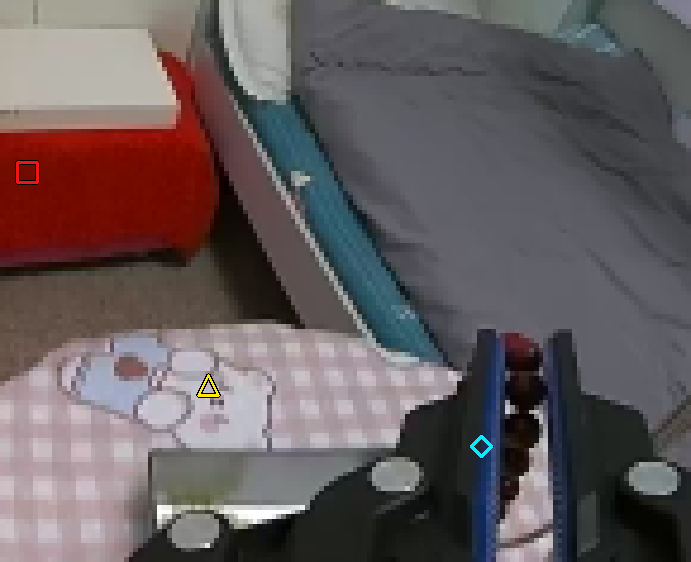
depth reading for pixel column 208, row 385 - 39.6 cm
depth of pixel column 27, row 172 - 102.6 cm
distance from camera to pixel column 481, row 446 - 8.9 cm
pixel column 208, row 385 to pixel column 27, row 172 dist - 82.1 cm
